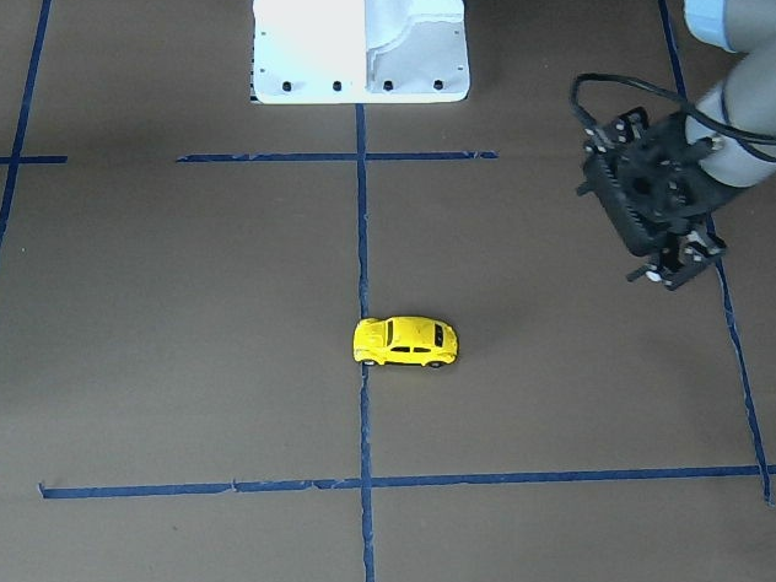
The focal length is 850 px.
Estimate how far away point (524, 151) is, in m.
1.008
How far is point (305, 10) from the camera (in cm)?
104.9
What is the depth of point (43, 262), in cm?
92.0
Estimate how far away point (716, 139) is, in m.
0.571
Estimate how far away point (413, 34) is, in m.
1.057
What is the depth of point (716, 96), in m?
0.571
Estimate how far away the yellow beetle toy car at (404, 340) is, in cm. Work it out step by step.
Endpoints: (351, 340), (457, 340)
Actual size ≈ 10.9 cm
Size in pixels = 457 − 351 = 106 px
Distance from the camera = focal length × actual size / size in pixels = 850 × 10.9 / 106 = 87.4 cm
